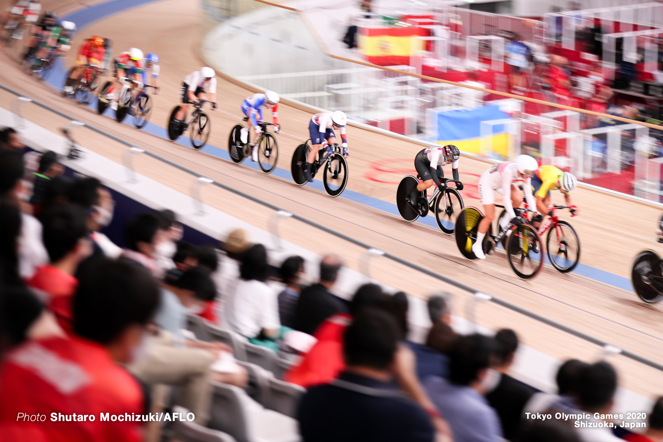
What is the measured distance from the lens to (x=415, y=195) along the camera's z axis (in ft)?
51.6

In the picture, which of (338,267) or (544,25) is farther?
(544,25)

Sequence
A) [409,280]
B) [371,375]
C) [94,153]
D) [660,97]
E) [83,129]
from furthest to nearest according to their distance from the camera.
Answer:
[660,97]
[83,129]
[94,153]
[409,280]
[371,375]

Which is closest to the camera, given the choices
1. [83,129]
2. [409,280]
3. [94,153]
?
[409,280]

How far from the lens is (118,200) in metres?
11.5

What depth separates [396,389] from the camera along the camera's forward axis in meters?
3.74

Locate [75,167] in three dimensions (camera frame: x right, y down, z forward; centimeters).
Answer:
(-243, -51, 1208)

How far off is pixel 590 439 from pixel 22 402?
1967mm

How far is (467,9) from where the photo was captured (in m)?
33.4

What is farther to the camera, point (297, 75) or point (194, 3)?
point (194, 3)

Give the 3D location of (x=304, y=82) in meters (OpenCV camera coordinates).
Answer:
(-0.55, -2.83, 25.97)

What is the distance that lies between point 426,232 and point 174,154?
4.45 meters

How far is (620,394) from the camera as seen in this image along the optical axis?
6621mm

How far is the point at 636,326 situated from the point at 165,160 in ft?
14.8

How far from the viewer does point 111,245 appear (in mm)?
7480

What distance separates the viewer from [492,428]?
13.6ft

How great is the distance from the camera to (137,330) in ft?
9.68

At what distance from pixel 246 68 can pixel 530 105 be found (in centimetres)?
1034

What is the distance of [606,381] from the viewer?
458 centimetres

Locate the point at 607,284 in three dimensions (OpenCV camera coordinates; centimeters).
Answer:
(300, 69, 1384)

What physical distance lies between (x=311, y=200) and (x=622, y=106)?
439 inches

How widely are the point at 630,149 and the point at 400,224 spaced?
3.66 meters

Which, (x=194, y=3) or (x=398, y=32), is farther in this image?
(x=194, y=3)
